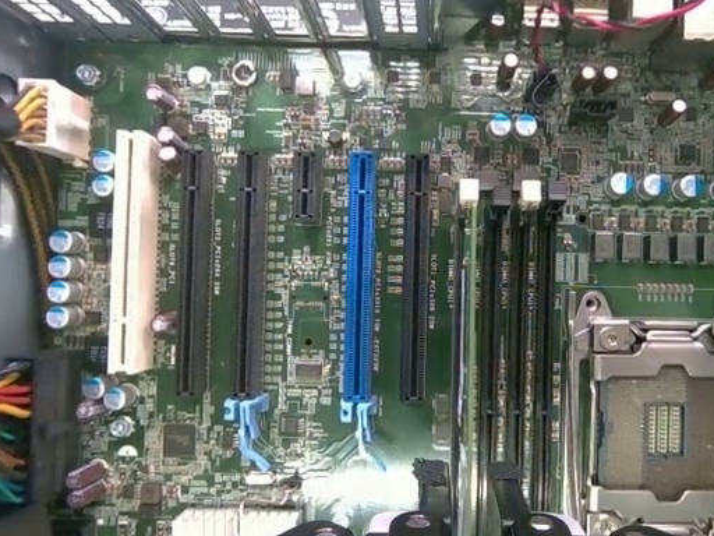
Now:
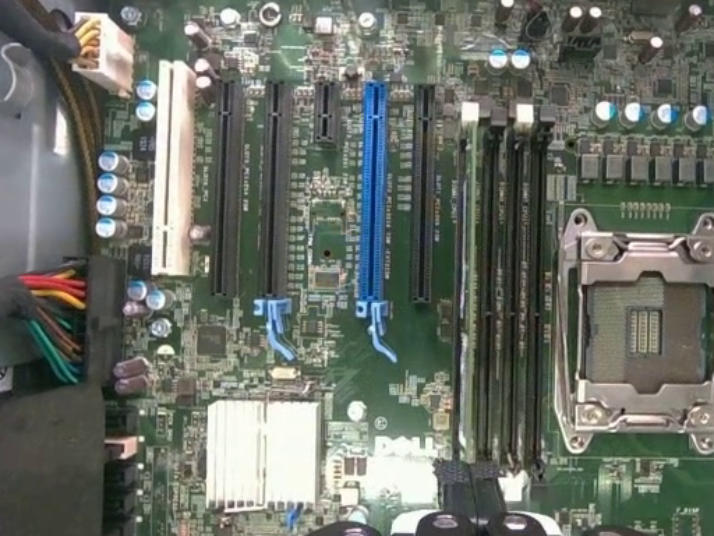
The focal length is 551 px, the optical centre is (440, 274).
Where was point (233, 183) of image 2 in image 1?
[202, 265]
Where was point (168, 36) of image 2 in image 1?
[130, 97]
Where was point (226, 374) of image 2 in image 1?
[196, 478]
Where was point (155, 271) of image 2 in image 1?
[112, 369]
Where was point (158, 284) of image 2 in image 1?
[118, 378]
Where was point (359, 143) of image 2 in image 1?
[343, 218]
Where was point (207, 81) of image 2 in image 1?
[171, 152]
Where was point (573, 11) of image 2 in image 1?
[586, 72]
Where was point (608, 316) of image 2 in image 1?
[624, 413]
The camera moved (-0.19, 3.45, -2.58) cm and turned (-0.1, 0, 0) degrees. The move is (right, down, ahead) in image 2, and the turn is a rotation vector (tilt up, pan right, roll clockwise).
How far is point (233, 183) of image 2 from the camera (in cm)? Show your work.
Same point in image 1: (202, 265)
Lens distortion: small
With the camera's turn undone = (202, 265) rotated by (0.1, 0, 0) degrees = (202, 264)
Disparity in y = 264 - 183 = 81 px
Pixels from centre = 264 - 274 = -10 px
Depth = (focal length * move down - pixels from centre * move ahead) / disparity = (551 * 3.45 - (-10) * (-2.58)) / 81 = (1900.95 - 25.8) / 81 = 1875.15 / 81 = 23.2 cm
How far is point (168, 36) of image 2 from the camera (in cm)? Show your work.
Same point in image 1: (130, 97)
Lens distortion: small
With the camera's turn undone = (130, 97) rotated by (0.1, 0, 0) degrees = (130, 96)
Disparity in y = 96 - 36 = 60 px
Pixels from centre = 96 - 274 = -178 px
Depth = (focal length * move down - pixels from centre * move ahead) / disparity = (551 * 3.45 - (-178) * (-2.58)) / 60 = (1900.95 - 459.24) / 60 = 1441.71 / 60 = 24.0 cm
